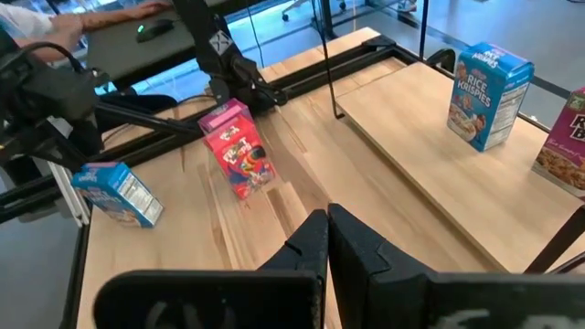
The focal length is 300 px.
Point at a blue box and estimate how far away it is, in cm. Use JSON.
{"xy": [494, 73], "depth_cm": 34.0}
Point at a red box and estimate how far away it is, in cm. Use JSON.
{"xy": [234, 142], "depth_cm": 44.4}
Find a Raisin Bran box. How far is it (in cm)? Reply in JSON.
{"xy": [559, 164], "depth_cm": 34.1}
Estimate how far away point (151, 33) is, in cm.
92.6
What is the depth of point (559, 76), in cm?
186.5
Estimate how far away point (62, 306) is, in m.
0.456
